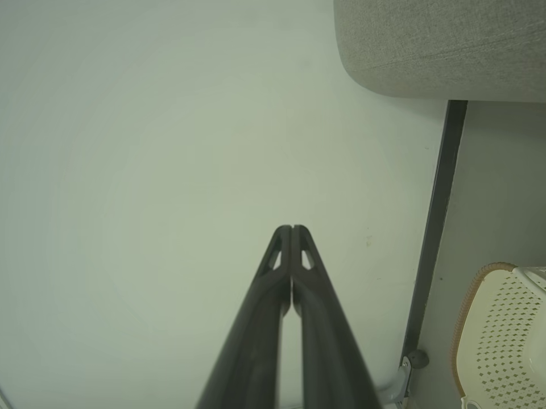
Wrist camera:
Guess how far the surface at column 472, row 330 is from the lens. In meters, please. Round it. ~0.45 m
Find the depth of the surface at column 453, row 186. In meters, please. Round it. ~0.65 m
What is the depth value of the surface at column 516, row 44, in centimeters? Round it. ~15 cm
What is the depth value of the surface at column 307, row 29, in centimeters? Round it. ~53 cm
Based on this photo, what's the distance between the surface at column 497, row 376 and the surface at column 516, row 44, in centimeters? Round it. ~58 cm
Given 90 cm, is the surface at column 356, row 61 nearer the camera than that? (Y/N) Y
